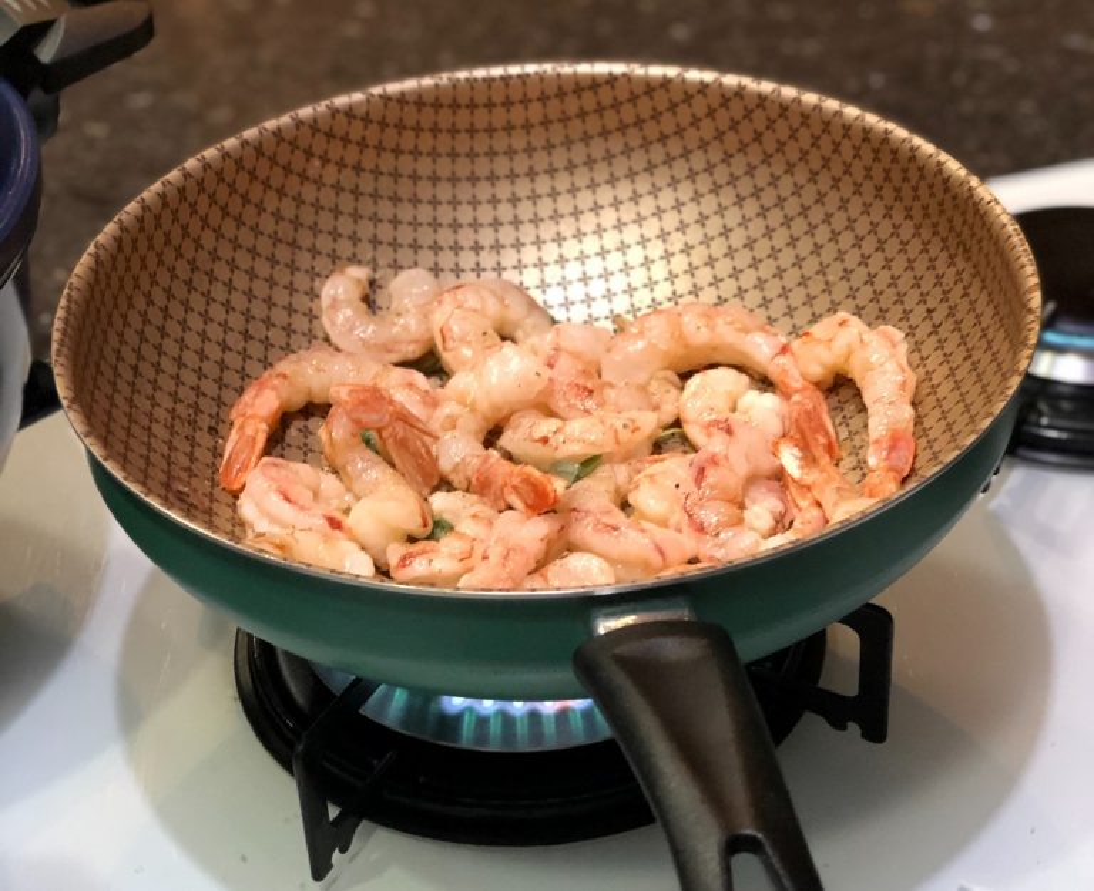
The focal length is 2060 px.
In reality, the cooked shrimp at pixel [727, 349] is 0.7 inches wide.
The maximum extent of the gas burner at pixel [497, 747] is roughly 6.1 inches.
The cooked shrimp at pixel [727, 349] is at a depth of 23.8 inches.
